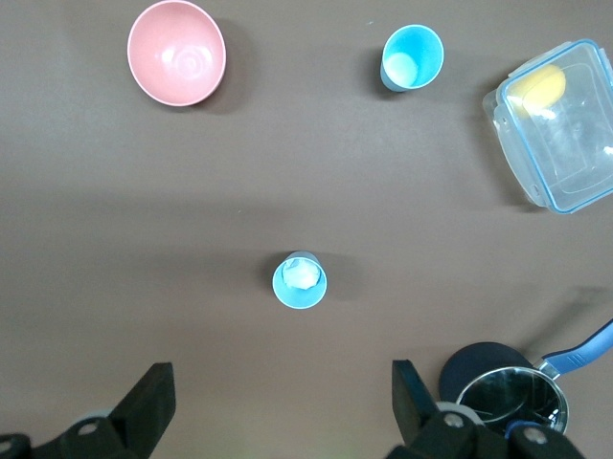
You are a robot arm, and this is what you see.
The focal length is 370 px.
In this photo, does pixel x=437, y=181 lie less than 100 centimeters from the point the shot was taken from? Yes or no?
yes
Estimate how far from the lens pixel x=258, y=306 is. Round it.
62 centimeters
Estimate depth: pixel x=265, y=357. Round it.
63 centimeters
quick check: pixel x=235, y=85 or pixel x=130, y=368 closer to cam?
pixel x=235, y=85
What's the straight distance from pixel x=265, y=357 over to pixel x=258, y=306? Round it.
9 centimeters
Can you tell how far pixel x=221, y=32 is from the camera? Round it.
54 centimeters
